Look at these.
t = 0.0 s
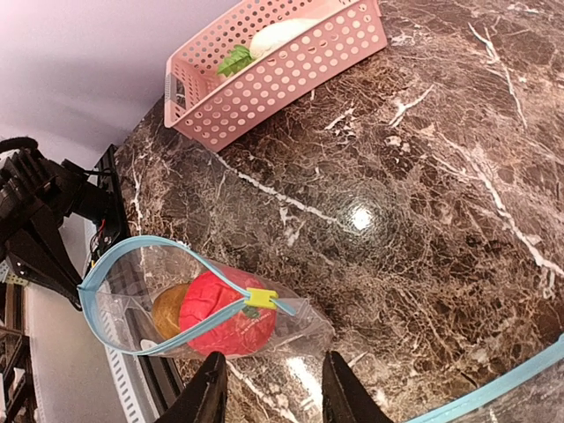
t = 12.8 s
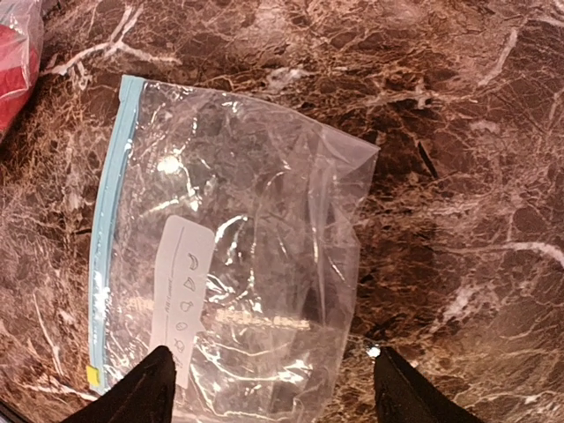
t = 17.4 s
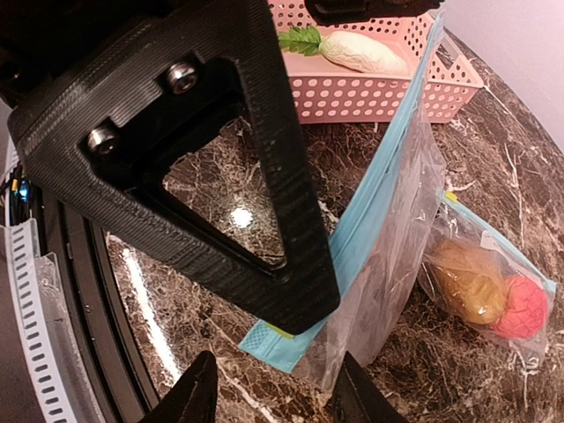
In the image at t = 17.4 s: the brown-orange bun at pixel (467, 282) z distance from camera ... 208 mm.
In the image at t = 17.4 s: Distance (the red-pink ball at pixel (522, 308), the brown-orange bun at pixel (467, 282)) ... 69 mm.
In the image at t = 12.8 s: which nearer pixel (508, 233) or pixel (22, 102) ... Pixel (508, 233).
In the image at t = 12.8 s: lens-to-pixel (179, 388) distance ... 143 mm.
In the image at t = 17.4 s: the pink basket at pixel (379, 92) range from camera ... 292 mm.
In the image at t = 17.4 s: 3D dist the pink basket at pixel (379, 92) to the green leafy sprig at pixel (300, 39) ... 154 mm.
